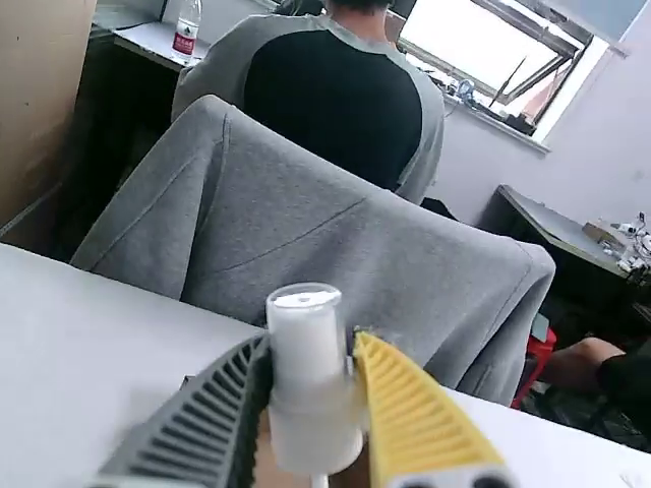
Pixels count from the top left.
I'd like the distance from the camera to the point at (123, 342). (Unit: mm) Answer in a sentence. Its depth is about 402 millimetres.
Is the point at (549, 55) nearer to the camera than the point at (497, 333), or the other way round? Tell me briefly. The point at (497, 333), I think.
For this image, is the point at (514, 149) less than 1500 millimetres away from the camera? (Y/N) N
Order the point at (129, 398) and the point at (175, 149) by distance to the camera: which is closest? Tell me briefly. Going with the point at (129, 398).
